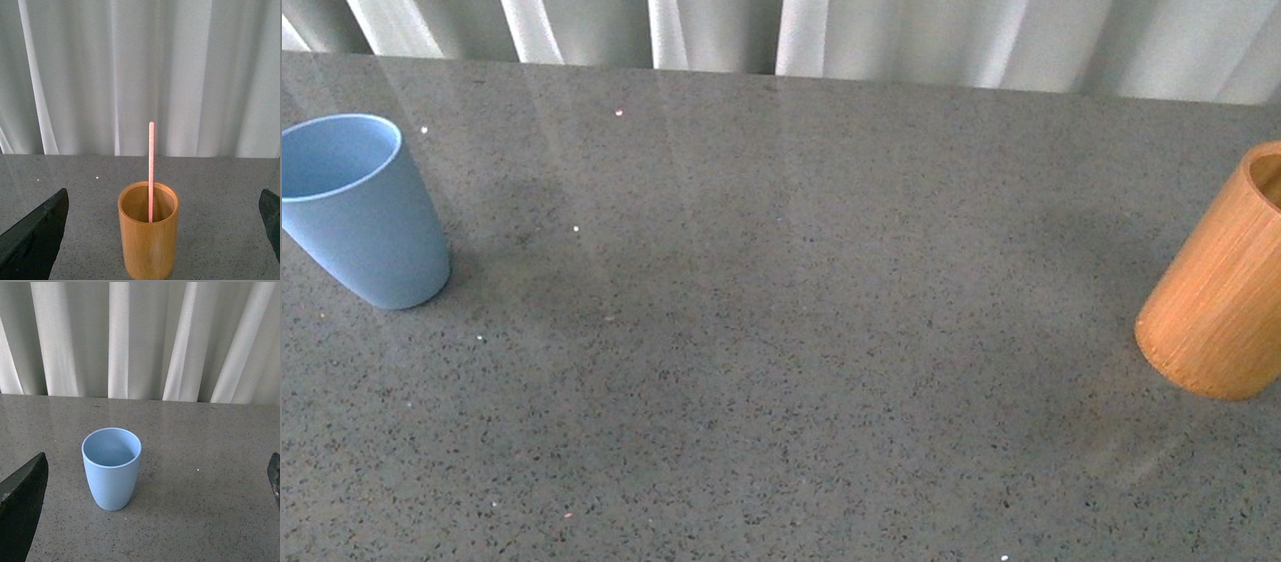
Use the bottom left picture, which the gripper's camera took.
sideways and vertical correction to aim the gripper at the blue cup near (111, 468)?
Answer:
Left by 3.1 cm and down by 14.7 cm.
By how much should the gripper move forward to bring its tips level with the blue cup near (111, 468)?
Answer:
15.4 cm.
